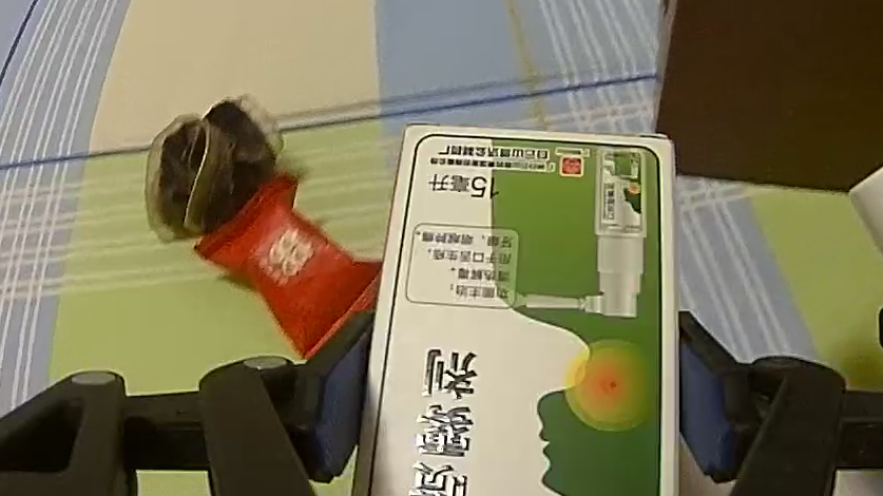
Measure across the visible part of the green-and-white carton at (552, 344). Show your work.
True span ≈ 5.4 cm
Endpoints: (372, 342), (679, 346)
Span in the image = √((679 - 372)² + (346 - 342)²) = 307 px
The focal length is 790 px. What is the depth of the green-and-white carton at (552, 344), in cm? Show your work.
Distance from the camera = focal length · true span / span in the image = 790 · 5.4 / 307 = 13.9 cm
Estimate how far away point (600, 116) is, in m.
0.35
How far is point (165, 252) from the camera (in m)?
0.30
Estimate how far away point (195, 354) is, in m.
0.27
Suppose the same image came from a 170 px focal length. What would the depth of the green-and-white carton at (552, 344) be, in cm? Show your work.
Distance from the camera = focal length · true span / span in the image = 170 · 5.4 / 307 = 3.0 cm
